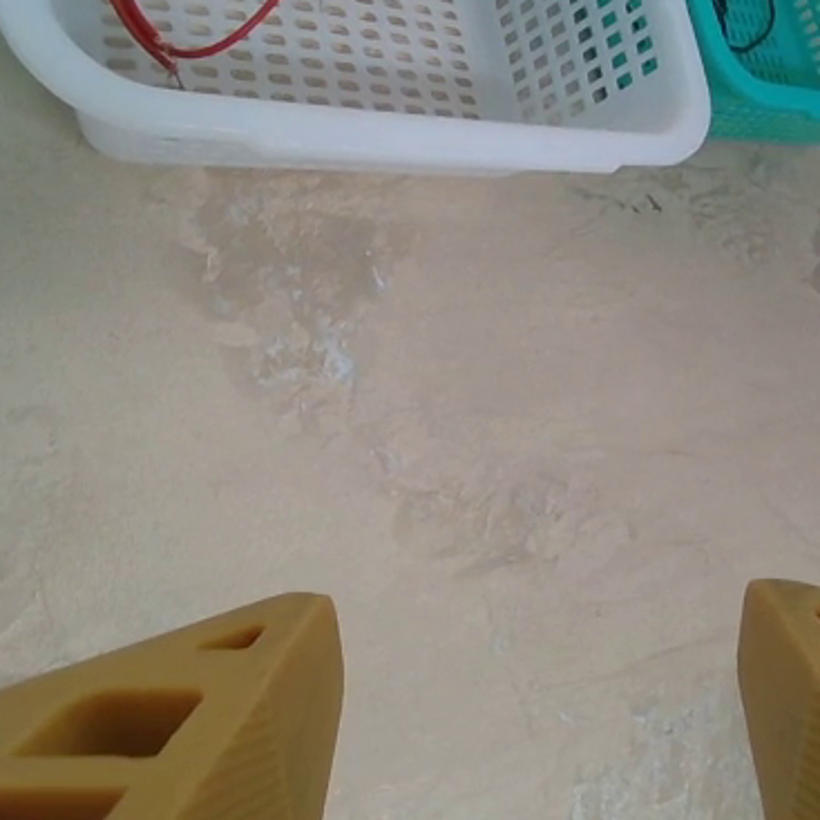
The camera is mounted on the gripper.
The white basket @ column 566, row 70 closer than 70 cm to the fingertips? yes
